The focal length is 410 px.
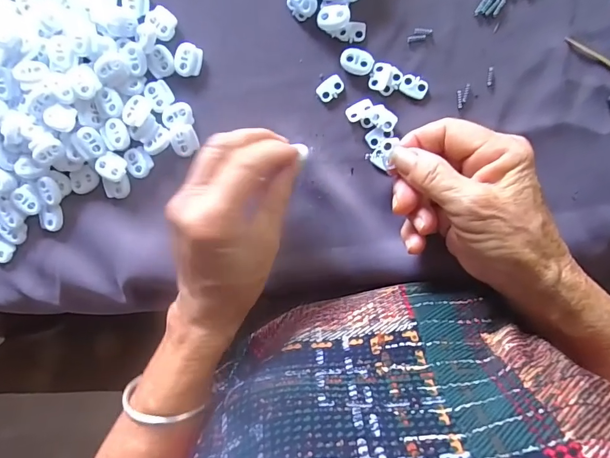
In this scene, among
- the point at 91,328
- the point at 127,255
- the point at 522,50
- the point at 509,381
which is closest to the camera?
the point at 509,381

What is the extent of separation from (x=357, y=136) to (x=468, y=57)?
89 mm

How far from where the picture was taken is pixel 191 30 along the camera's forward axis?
29.2cm

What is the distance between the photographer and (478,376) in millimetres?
218

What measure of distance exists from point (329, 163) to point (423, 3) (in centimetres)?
12.3

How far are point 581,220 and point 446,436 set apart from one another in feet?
0.613

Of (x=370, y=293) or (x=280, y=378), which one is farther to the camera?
(x=370, y=293)

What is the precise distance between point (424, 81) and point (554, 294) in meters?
0.157

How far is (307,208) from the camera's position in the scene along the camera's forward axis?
297 mm

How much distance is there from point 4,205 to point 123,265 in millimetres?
102

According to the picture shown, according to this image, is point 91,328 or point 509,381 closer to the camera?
point 509,381

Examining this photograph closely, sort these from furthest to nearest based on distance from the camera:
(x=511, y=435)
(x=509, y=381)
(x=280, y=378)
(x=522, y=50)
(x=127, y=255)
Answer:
(x=127, y=255) → (x=522, y=50) → (x=280, y=378) → (x=509, y=381) → (x=511, y=435)

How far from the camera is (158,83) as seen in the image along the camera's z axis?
295mm

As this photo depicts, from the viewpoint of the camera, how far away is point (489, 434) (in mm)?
180

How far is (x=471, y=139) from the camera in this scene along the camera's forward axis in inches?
9.45

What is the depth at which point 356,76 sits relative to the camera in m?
0.286

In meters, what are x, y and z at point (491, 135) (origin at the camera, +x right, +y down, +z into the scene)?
(0.107, -0.053, 0.238)

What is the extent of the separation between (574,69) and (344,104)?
152 millimetres

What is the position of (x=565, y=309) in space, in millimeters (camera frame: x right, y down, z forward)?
(143, 44, 229)

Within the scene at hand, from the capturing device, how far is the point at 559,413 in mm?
179

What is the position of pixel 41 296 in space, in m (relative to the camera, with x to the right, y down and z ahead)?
(-0.210, 0.054, 0.327)

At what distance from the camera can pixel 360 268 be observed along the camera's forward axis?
0.297m

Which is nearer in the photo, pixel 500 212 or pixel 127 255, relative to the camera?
pixel 500 212
